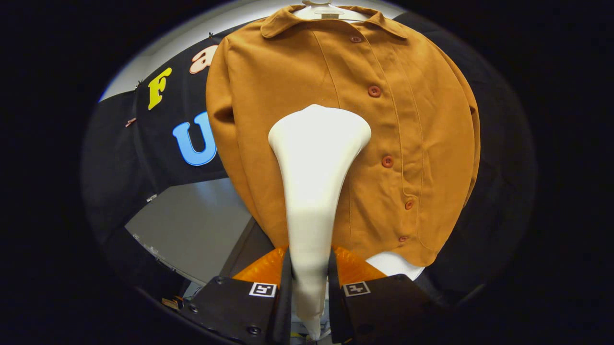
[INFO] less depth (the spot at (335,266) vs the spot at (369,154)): the spot at (335,266)
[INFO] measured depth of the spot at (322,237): 11 cm
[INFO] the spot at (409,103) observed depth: 14 cm
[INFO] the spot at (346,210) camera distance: 21 cm
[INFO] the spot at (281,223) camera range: 21 cm
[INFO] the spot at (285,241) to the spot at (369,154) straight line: 19 cm
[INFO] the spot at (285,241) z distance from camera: 23 cm
